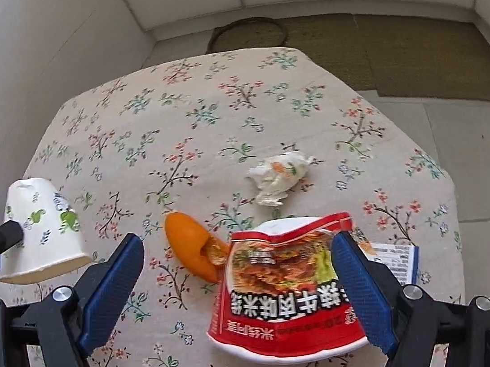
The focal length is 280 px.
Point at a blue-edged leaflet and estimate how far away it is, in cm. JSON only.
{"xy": [400, 261], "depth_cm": 16.8}
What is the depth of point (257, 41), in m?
0.798
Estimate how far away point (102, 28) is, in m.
0.720
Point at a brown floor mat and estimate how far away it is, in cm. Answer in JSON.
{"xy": [400, 57], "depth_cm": 61.9}
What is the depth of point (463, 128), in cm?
47.1
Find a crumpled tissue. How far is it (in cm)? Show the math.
Pixel: (279, 176)
Edge pixels: (254, 200), (295, 151)
Apparent span = √((295 − 254)² + (200 − 151)²) = 64 px
Real span ≈ 5.6 cm
Depth = focal length × real span / apparent span = 280 × 5.6 / 64 = 24.5 cm
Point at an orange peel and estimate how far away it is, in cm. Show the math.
Pixel: (189, 245)
Edge pixels: (181, 263), (206, 229)
Apparent span = √((206 − 181)² + (263 − 229)²) = 42 px
Real span ≈ 3.5 cm
Depth = focal length × real span / apparent span = 280 × 3.5 / 42 = 23.3 cm
